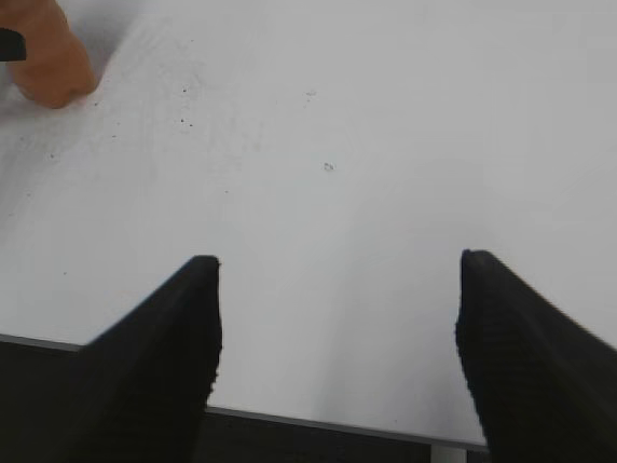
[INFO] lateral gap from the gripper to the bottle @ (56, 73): 8.9 inches to the left
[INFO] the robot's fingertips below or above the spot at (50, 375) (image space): above
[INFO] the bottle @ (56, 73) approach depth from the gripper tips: 13.3 inches
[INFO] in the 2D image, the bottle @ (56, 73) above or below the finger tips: above
